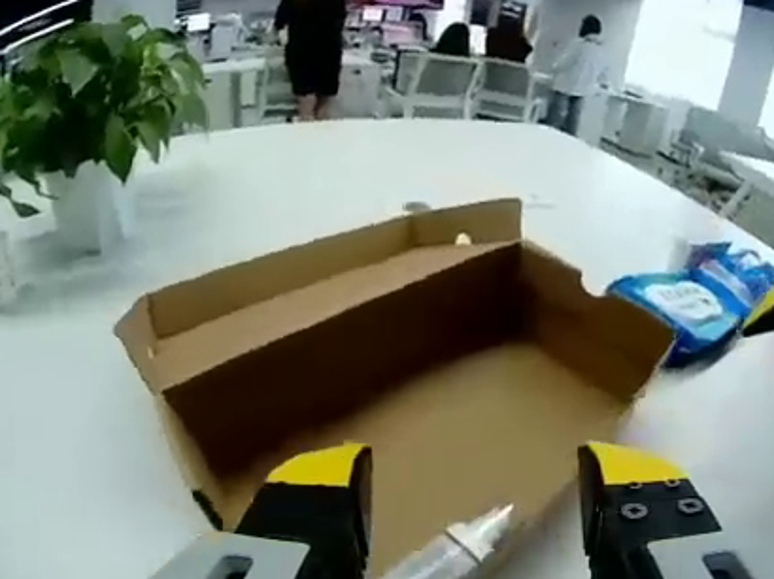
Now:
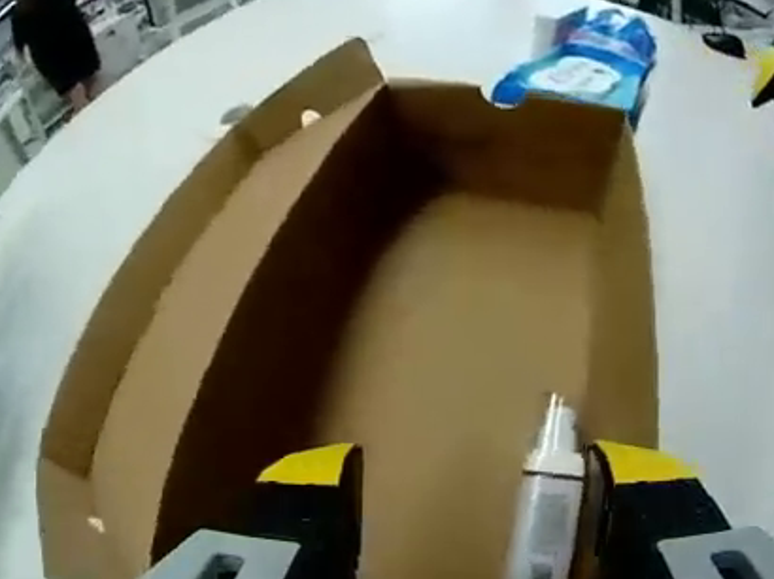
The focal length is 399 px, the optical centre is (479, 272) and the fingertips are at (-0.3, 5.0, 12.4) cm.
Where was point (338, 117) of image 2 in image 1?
[473, 249]
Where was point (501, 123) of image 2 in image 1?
[582, 305]
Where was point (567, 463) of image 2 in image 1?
[480, 548]
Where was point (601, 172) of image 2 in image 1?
[642, 375]
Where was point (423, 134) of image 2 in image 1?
[528, 291]
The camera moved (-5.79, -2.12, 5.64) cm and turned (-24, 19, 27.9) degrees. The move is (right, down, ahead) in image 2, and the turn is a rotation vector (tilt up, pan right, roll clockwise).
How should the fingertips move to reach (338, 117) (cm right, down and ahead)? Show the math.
Same point in image 1: (473, 249)
Lens distortion: too large to triangulate
Depth ≈ 21.8 cm
Right of the camera ≈ -8.5 cm
Down from the camera ≈ -9.4 cm
Offset = (right, down, depth) − fingertips = (-8.5, -9.4, 21.8) − (-0.3, 5.0, 12.4) = (-8.2, -14.4, 9.4) cm
Is that point where the fingertips would close? no
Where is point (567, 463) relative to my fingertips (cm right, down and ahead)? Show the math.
Same point in image 1: (480, 548)
Lens distortion: too large to triangulate
Depth ≈ 15.9 cm
Right of the camera ≈ 3.9 cm
Down from the camera ≈ 8.4 cm
Offset = (right, down, depth) − fingertips = (3.9, 8.4, 15.9) − (-0.3, 5.0, 12.4) = (4.2, 3.4, 3.5) cm
Is that point where the fingertips would close? no
